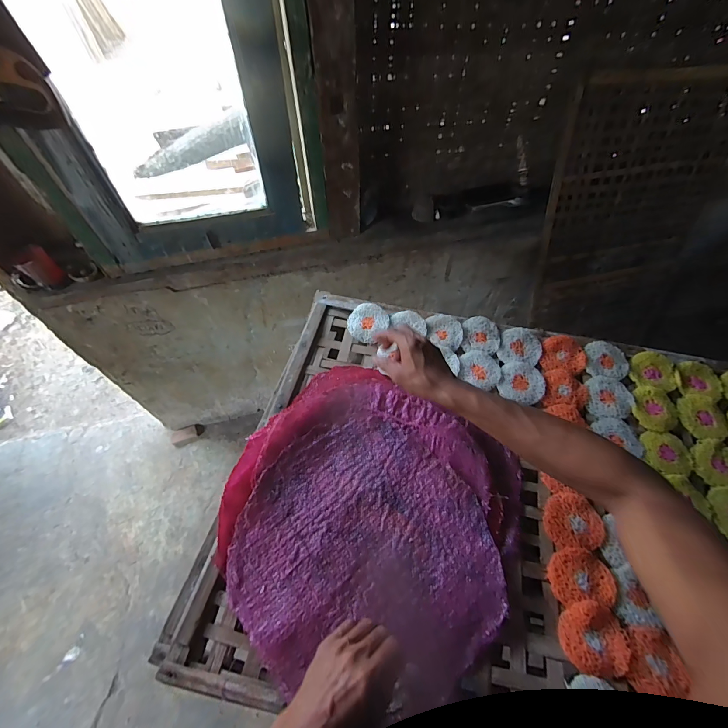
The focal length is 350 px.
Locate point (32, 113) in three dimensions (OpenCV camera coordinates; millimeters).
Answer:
(-560, -423, 588)

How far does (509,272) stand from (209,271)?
95.0 centimetres

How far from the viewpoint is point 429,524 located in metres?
0.494

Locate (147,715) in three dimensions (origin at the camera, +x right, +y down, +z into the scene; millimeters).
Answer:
(-643, 1047, 1035)

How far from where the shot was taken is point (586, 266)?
1.209 meters

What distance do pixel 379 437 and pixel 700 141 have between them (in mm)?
1296

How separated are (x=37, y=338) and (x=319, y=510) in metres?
1.994

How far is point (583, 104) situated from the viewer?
876mm

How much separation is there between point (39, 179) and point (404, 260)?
2.771 feet

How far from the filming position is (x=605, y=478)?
0.362m

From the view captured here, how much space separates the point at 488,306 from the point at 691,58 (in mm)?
787

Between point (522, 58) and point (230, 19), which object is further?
point (522, 58)

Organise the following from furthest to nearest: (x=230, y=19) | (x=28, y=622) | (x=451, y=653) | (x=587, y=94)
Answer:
(x=28, y=622) > (x=587, y=94) > (x=230, y=19) > (x=451, y=653)

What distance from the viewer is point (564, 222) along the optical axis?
3.502 ft

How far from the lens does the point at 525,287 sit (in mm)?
1232

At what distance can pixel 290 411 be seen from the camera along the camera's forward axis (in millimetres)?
542

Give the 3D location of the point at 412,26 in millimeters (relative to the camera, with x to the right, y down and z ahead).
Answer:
(100, -692, 713)

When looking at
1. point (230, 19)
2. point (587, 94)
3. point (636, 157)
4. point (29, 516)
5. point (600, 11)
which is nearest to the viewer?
point (230, 19)

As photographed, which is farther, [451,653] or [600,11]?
[600,11]

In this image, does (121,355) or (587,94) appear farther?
(121,355)

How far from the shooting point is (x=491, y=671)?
416 millimetres

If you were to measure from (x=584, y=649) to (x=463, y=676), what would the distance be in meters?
0.149

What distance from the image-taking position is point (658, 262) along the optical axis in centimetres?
125.5
